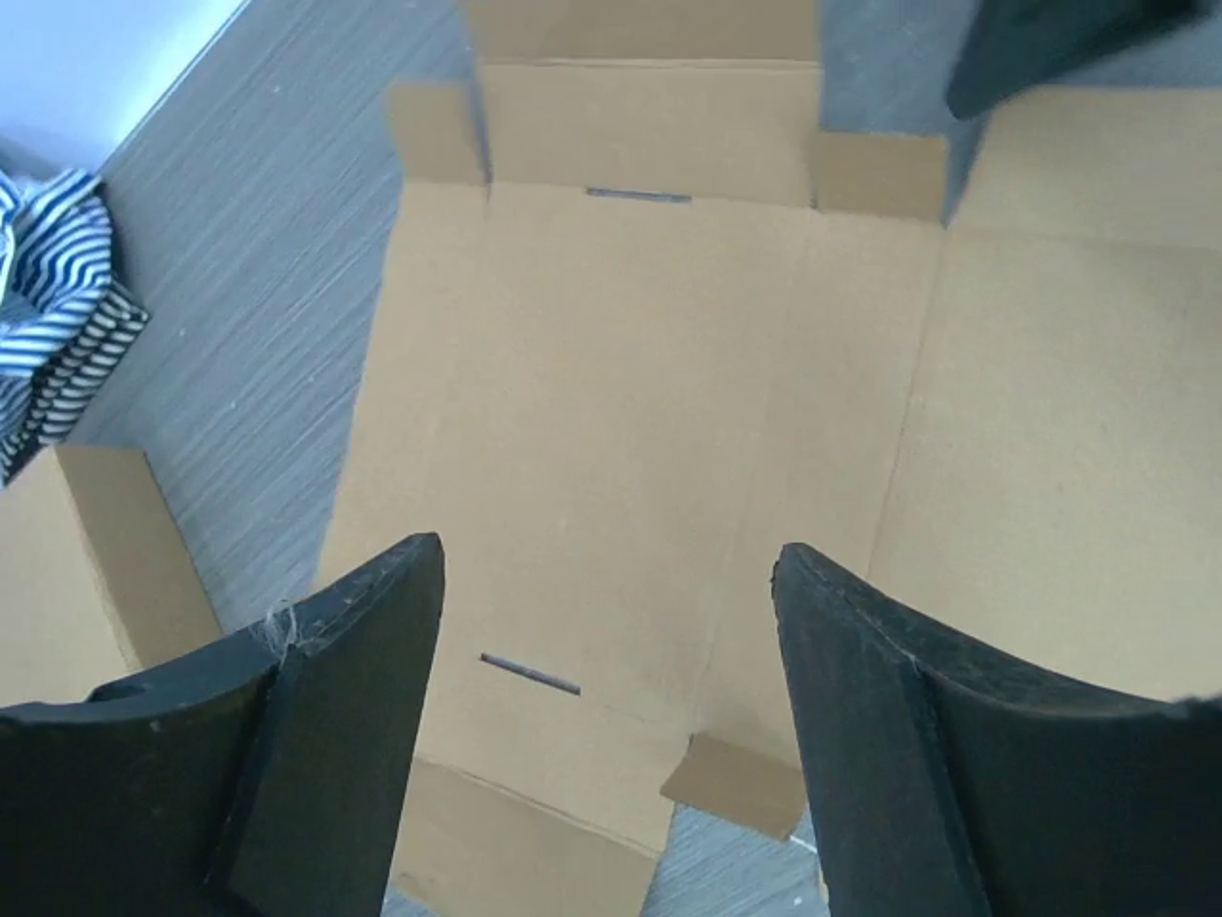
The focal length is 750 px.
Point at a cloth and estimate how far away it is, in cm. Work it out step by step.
Position in the image: (69, 319)
Opposite edges: (74, 170), (74, 425)
Span in the image = 425 − 170 = 255 px
Actual span ≈ 17.8 cm
Distance = focal length × actual span ÷ span in the image = 750 × 17.8 ÷ 255 = 52.4 cm
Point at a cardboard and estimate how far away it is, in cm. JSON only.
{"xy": [104, 593], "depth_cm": 42.4}
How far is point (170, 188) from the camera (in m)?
0.520
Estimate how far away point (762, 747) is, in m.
0.348
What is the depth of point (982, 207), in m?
0.331
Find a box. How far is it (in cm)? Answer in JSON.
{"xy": [652, 371], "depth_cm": 38.1}
